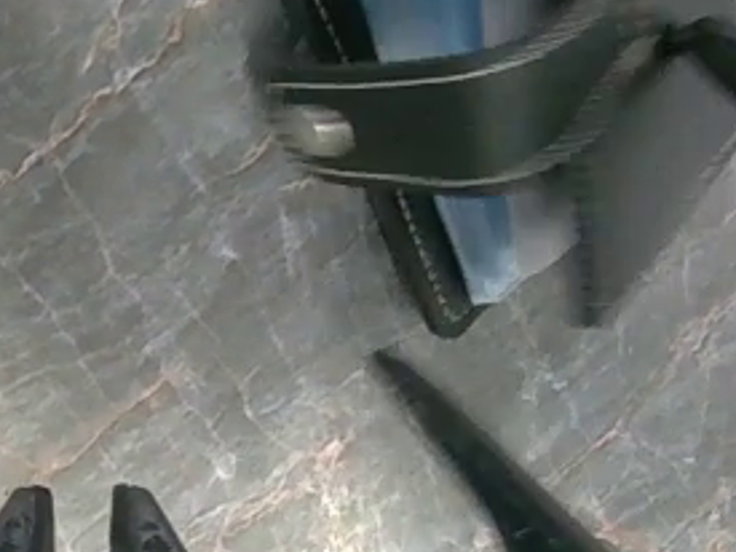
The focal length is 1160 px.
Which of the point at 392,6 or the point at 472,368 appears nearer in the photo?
the point at 392,6

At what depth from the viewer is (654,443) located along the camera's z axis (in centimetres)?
29.9

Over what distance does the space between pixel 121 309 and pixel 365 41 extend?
2.28 inches

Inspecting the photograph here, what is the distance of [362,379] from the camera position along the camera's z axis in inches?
9.00

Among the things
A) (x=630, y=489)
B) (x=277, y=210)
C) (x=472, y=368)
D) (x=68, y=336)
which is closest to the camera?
(x=68, y=336)

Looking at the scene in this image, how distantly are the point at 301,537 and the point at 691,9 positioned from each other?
0.12 metres

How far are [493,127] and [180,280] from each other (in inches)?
2.24

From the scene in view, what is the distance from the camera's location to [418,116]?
0.17 m

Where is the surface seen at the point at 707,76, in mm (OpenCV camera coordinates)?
(53, -32, 210)

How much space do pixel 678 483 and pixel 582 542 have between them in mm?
141

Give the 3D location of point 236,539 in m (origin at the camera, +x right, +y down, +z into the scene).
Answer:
(-0.025, 0.050, 0.219)

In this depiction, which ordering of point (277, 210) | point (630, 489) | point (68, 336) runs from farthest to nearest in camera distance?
1. point (630, 489)
2. point (277, 210)
3. point (68, 336)

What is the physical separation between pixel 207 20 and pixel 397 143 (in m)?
0.04

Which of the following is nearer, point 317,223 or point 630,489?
point 317,223

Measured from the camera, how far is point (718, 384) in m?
0.31

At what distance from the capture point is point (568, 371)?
10.58 inches

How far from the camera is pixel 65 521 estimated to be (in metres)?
0.19

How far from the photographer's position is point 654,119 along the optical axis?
0.21 meters

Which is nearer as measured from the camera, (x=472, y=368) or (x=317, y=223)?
(x=317, y=223)

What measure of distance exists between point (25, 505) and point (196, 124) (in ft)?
0.26

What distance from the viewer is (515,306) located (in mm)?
250

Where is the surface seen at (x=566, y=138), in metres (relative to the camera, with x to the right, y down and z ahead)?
(0.027, -0.020, 0.182)

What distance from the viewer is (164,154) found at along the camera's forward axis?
184 mm
